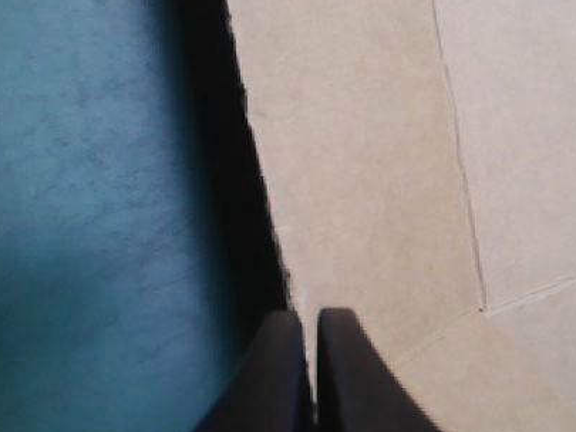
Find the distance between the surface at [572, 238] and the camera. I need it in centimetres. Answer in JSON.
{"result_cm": 29.1}
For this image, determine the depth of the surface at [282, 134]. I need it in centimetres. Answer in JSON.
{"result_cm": 22.6}
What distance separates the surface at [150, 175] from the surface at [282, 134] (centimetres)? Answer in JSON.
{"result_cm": 4.4}
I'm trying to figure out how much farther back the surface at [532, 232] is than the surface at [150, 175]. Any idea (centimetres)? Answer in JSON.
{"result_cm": 6.8}
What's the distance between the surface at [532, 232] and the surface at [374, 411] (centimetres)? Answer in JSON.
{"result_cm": 21.5}
